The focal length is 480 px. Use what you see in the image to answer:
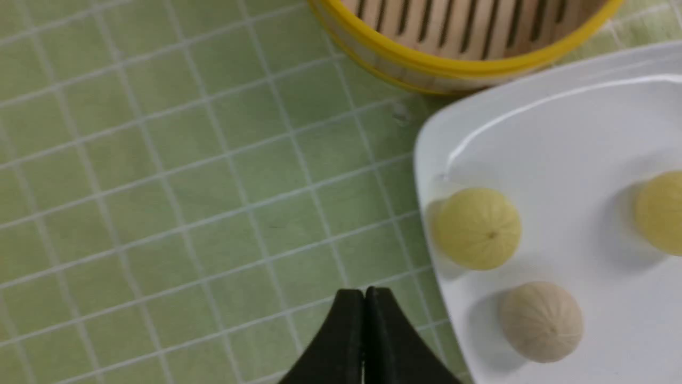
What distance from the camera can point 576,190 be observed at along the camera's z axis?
34.4 centimetres

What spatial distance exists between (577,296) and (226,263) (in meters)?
0.253

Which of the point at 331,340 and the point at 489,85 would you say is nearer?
the point at 331,340

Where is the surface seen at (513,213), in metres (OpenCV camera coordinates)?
(0.111, 0.010, 0.315)

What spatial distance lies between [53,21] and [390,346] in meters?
0.357

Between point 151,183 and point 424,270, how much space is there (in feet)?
0.677

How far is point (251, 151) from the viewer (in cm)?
34.4

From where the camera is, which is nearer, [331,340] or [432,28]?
[331,340]

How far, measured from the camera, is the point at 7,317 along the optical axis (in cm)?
35.1

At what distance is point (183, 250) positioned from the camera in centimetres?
34.8

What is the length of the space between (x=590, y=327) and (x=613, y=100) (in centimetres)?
16.2

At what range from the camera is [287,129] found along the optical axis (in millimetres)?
343

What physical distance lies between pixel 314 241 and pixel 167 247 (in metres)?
0.106

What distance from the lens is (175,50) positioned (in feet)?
1.107

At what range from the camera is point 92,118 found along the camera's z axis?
340 millimetres

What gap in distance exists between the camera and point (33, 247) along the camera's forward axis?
13.69 inches

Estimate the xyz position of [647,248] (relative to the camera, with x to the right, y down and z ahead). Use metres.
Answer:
(0.217, 0.036, 0.346)

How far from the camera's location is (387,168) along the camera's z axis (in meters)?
0.346

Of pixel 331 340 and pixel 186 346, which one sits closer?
pixel 331 340

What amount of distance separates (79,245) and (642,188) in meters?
0.405

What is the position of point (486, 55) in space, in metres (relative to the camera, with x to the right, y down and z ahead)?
(0.095, -0.095, 0.321)
